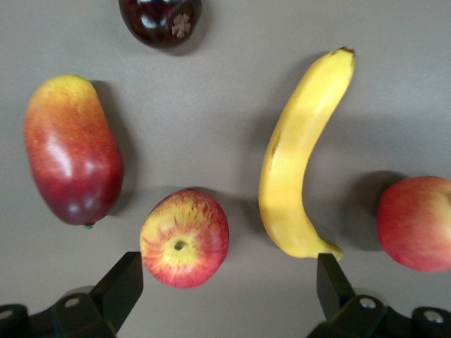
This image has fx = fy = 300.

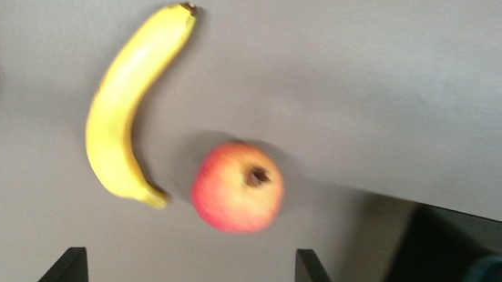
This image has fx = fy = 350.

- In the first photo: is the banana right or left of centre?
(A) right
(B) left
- A
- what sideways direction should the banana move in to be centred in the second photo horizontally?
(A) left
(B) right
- B
